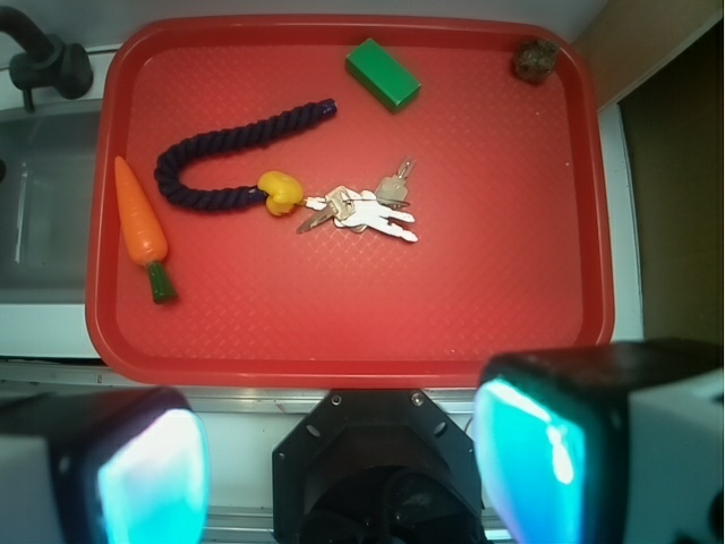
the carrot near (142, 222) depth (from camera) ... 285 mm
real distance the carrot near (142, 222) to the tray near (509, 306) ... 298 mm
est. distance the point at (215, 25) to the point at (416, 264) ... 260 mm
